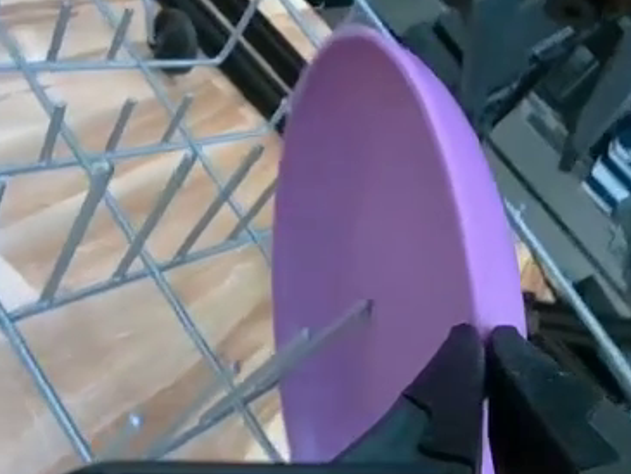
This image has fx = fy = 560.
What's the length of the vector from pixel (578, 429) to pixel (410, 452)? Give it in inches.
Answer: 0.8 in
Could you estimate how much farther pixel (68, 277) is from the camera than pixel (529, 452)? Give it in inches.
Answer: 9.9 in
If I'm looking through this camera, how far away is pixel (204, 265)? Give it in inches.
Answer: 14.4 in
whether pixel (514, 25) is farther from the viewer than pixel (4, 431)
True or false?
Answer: false
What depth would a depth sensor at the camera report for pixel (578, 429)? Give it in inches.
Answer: 2.3 in
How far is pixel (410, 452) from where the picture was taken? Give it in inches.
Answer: 2.3 in
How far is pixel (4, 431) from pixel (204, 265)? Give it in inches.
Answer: 5.4 in
